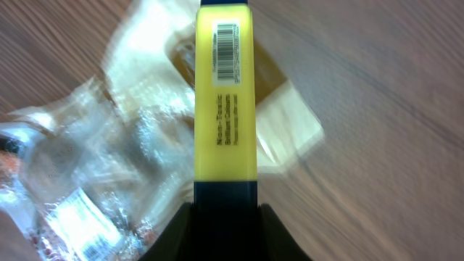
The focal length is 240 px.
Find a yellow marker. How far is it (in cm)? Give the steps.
Pixel: (225, 66)
Opposite edges: (196, 93), (254, 93)
Apparent size = 254 − 196 = 58 px
True size ≈ 2.3 cm
Distance from the camera = focal length × true size / apparent size = 240 × 2.3 / 58 = 9.5 cm
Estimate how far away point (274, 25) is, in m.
0.176
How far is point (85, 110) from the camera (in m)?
0.183
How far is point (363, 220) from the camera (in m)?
0.188
